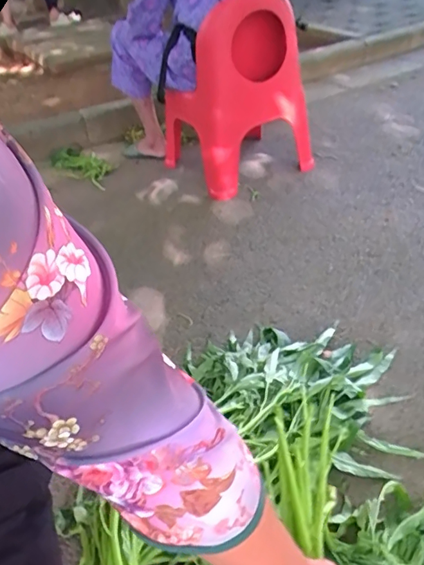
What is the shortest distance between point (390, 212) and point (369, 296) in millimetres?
393

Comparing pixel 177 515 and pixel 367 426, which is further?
pixel 367 426

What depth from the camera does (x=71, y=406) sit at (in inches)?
9.24

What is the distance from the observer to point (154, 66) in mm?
1518

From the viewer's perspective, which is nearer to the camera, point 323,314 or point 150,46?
point 323,314

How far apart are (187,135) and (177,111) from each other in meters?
0.460

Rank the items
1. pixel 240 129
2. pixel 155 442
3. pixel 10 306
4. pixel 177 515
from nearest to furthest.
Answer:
pixel 10 306 < pixel 155 442 < pixel 177 515 < pixel 240 129

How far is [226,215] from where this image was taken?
1451 millimetres

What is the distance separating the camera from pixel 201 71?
4.464 feet

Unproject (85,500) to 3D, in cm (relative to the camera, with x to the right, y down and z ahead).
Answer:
(-16.1, 27.9, 63.5)

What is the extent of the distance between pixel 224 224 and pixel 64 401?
45.79 inches

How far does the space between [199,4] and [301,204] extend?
1.965ft

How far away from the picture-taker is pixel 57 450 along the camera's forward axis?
0.251 m

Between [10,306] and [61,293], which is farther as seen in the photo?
[61,293]

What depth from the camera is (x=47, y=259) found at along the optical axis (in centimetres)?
21.2

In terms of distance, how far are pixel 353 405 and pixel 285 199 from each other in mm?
744

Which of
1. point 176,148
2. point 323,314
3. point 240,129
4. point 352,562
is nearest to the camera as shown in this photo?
point 352,562

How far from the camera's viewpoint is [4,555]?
11.89 inches

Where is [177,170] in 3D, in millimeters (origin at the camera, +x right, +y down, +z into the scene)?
(-118, -390, 1707)

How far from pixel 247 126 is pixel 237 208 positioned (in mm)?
237

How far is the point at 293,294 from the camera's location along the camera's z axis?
1103 mm

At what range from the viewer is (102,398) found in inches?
9.61

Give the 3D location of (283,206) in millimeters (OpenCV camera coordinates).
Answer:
(206, -218, 1421)
